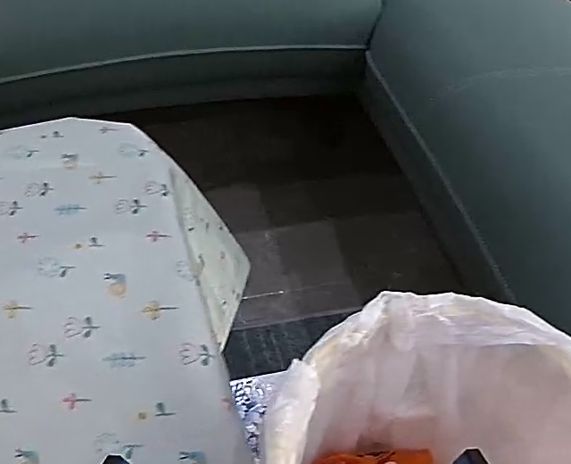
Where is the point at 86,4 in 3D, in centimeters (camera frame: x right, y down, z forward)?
(-29.7, -35.5, 75.0)

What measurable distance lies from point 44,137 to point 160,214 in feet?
0.477

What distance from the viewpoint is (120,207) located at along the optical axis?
40.8 centimetres

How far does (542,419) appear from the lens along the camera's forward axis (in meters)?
0.369

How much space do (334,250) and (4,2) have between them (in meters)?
0.721

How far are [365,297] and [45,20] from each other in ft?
2.286

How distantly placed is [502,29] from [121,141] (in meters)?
0.681

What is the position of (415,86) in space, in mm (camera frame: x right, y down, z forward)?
(193, -224, 796)

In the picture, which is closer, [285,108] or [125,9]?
[125,9]

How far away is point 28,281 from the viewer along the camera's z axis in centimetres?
35.1

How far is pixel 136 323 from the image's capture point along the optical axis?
13.54 inches

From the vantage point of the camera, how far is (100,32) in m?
0.756

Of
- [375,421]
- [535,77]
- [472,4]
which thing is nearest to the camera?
[375,421]

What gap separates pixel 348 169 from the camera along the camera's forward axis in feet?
3.808

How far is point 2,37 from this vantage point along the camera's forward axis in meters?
0.708

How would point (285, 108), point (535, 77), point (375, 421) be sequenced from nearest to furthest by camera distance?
point (375, 421) → point (535, 77) → point (285, 108)

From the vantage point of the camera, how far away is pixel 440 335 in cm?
36.0

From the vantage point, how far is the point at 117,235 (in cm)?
38.9

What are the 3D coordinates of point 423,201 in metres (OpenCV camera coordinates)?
(0.208, -0.050, 0.817)

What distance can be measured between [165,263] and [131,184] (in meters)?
0.086

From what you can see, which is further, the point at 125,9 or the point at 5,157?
the point at 125,9

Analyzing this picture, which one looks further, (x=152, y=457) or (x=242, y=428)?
(x=242, y=428)

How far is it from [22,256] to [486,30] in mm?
775
